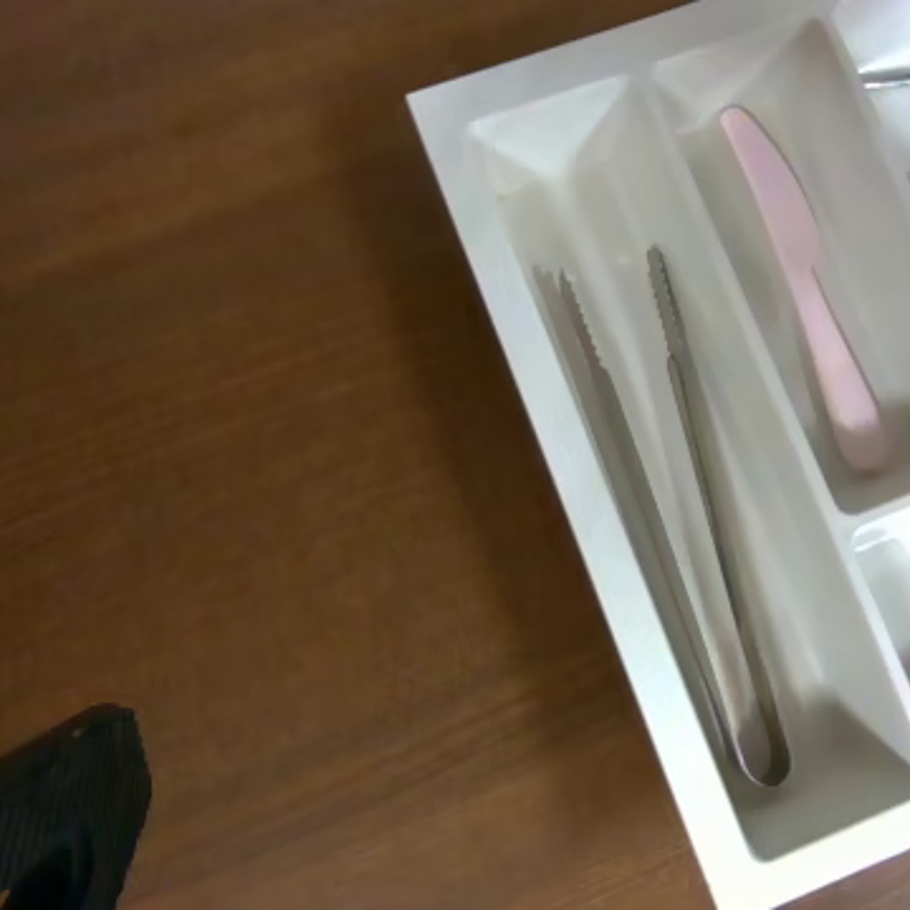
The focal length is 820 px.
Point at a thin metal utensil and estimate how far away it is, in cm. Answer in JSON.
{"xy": [734, 691], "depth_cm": 34.0}
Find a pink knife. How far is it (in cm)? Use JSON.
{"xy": [774, 185], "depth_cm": 37.2}
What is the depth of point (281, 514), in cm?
35.2
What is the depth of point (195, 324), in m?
0.363
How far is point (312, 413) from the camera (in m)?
0.358
